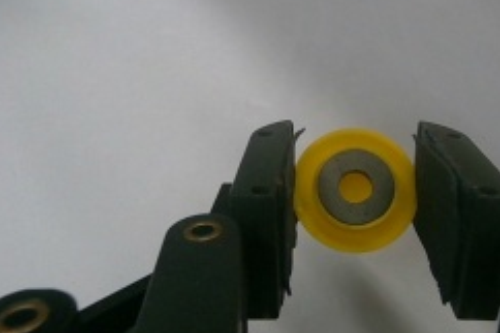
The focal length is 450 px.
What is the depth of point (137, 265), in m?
0.135
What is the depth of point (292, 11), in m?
0.196
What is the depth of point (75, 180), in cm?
15.3
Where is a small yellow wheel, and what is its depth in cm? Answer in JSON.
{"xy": [354, 203], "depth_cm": 8.8}
